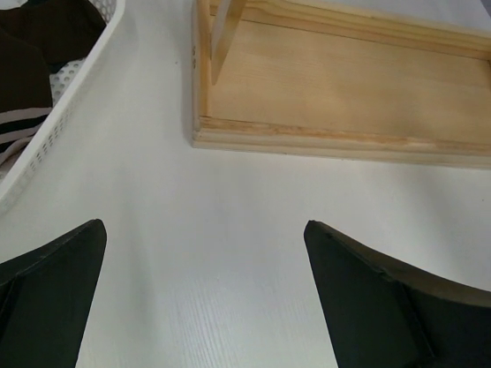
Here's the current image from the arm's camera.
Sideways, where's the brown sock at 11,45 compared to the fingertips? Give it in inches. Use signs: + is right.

-8.6

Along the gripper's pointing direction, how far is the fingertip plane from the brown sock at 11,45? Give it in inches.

10.7

